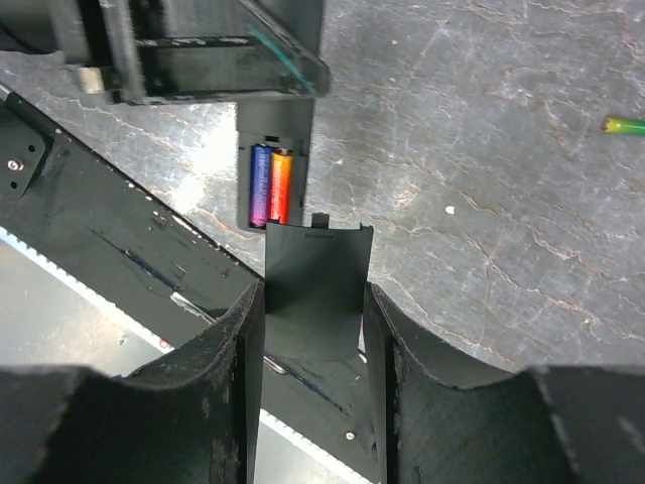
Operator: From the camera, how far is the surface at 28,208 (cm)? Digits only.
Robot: 35.8
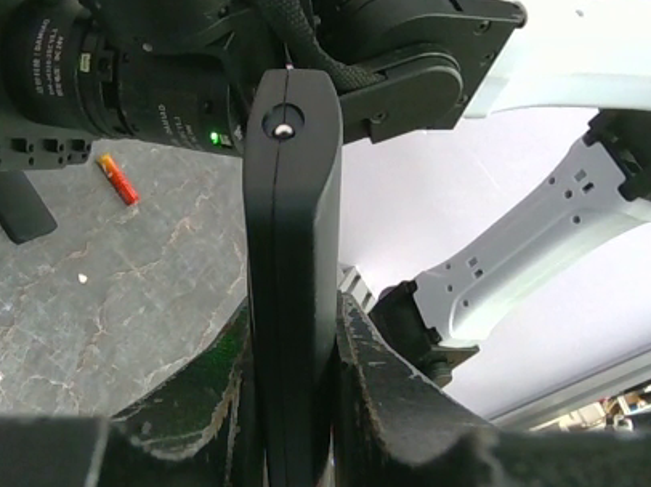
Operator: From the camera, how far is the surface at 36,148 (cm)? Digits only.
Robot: 27.9
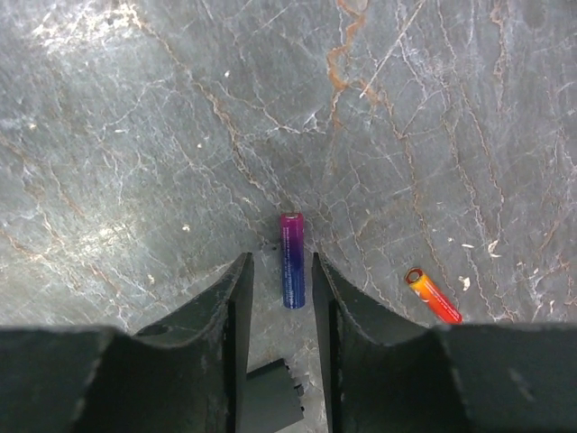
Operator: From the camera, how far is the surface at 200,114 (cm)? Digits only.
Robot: 13.5
